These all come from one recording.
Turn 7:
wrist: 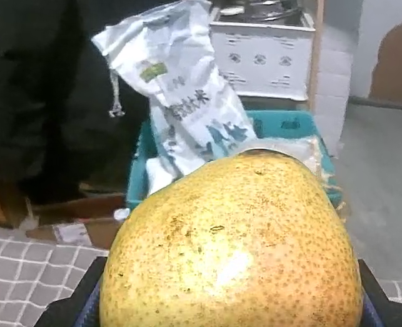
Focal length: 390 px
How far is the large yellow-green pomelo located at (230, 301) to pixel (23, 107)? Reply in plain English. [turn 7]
Taking depth into account, the large yellow-green pomelo located at (230, 301) and pixel (23, 107) are 68.1 centimetres apart.
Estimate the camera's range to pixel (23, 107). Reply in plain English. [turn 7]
Pixel (23, 107) sits 65.3 centimetres from the camera.
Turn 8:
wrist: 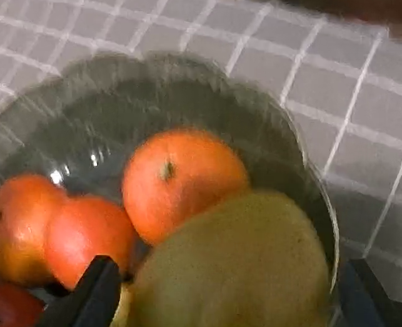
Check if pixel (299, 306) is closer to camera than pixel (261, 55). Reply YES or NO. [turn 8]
YES
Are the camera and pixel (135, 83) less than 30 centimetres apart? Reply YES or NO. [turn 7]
NO
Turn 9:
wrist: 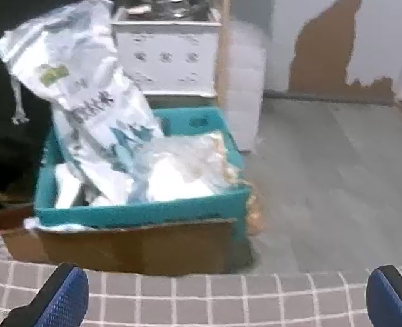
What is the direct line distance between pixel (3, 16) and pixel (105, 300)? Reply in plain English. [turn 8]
Measured in 3D, the distance from pixel (3, 16) to pixel (105, 300) is 36.6 centimetres.
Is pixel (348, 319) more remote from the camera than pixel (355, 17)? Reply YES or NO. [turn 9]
NO
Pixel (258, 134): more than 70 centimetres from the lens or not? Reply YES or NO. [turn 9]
YES
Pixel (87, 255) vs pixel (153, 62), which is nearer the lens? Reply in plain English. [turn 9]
Of pixel (87, 255) and pixel (153, 62), the one in front from the camera's view is pixel (87, 255).
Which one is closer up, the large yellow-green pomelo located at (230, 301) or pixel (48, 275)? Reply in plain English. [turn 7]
Between the large yellow-green pomelo located at (230, 301) and pixel (48, 275), the one closer to the camera is the large yellow-green pomelo located at (230, 301).
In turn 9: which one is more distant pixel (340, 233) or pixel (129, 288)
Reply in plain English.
Of the two, pixel (340, 233) and pixel (129, 288), the farther is pixel (340, 233).
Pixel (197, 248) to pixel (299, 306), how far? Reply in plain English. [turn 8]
The direct distance between pixel (197, 248) and pixel (299, 306) works out to 3.6 centimetres.
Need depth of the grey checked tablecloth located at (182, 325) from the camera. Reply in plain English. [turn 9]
The camera sees the grey checked tablecloth located at (182, 325) at a depth of 39.6 centimetres.
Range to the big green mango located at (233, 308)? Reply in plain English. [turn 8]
The camera's distance to the big green mango located at (233, 308) comes out to 10.5 centimetres.
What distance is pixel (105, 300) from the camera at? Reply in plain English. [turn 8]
The photo places pixel (105, 300) at a depth of 9.7 centimetres.
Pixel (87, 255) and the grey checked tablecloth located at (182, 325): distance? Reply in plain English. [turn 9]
The distance from pixel (87, 255) to the grey checked tablecloth located at (182, 325) is 28.9 centimetres.
